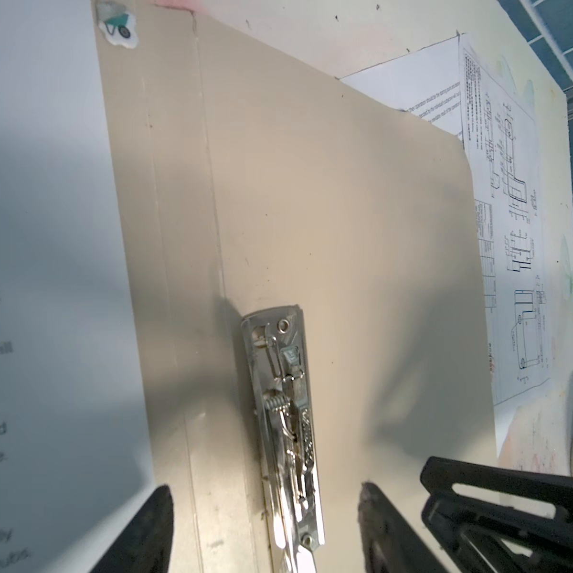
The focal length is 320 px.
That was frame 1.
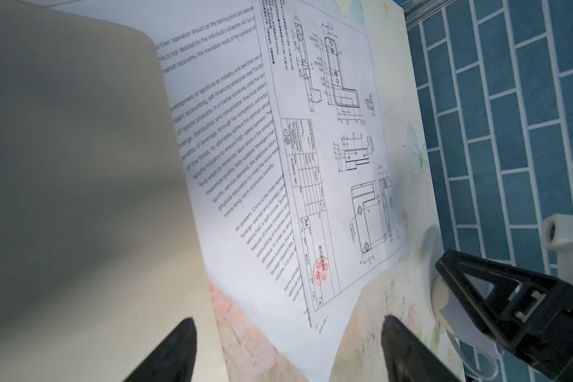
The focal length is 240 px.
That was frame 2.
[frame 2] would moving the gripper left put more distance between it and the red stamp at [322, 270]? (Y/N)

Y.

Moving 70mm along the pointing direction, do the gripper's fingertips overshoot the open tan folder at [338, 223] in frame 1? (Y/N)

N.

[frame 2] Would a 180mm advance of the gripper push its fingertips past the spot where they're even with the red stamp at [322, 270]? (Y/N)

Y.

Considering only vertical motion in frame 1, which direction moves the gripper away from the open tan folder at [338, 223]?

Down.

